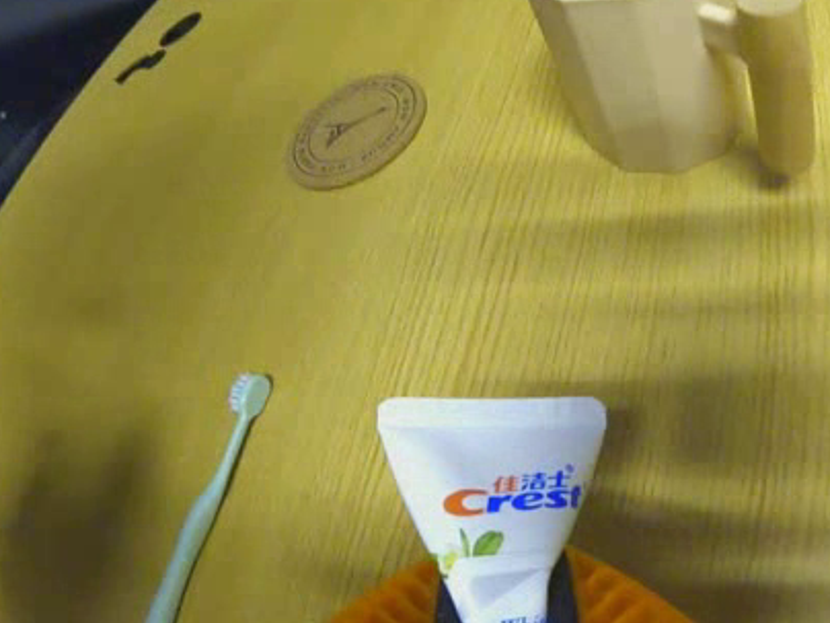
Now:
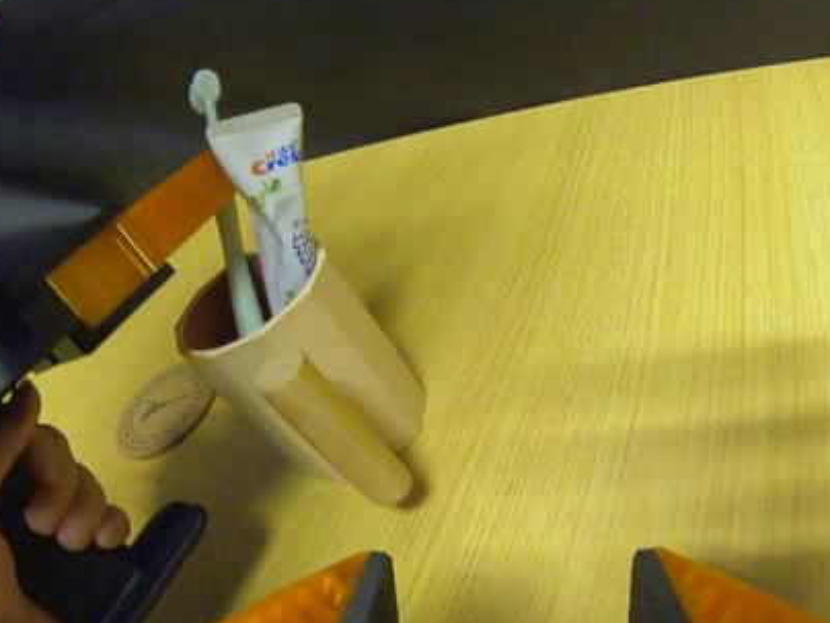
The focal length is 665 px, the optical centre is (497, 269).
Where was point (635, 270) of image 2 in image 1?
out of view
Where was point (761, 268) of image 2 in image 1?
out of view
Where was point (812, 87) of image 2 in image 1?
out of view
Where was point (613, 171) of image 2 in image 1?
out of view
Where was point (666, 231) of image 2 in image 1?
out of view
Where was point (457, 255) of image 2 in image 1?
out of view
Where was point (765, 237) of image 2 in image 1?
out of view
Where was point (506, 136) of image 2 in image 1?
out of view
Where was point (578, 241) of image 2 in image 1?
out of view
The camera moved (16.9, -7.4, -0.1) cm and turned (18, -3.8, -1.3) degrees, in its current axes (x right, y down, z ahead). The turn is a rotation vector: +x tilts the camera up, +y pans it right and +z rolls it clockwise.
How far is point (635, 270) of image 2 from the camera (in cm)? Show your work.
In image 1: out of view, so can't triangulate
Depth by eye: about 31.7 cm
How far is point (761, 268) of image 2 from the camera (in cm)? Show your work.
In image 1: out of view, so can't triangulate
Depth by eye: about 28.2 cm
